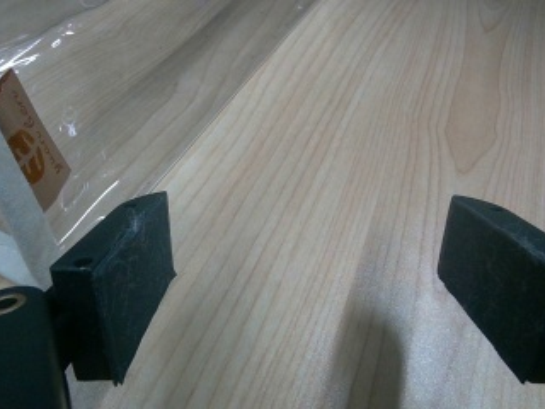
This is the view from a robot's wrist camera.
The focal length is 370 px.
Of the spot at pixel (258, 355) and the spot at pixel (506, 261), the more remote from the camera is the spot at pixel (258, 355).
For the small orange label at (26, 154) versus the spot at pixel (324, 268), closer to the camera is the small orange label at (26, 154).
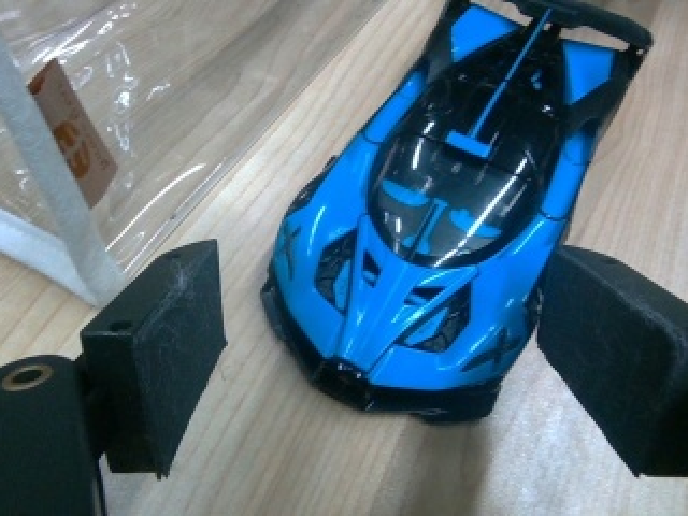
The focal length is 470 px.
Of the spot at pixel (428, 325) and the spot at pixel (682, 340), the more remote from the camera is the spot at pixel (428, 325).
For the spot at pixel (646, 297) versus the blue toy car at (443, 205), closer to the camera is the spot at pixel (646, 297).
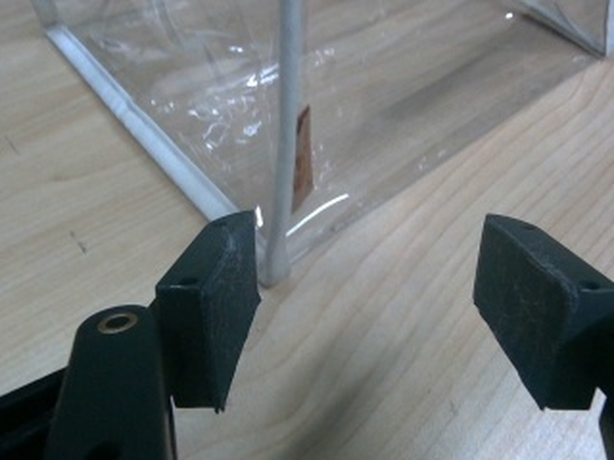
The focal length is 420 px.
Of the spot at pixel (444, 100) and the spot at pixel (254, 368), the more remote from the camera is the spot at pixel (444, 100).
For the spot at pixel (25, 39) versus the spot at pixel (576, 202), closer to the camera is the spot at pixel (576, 202).
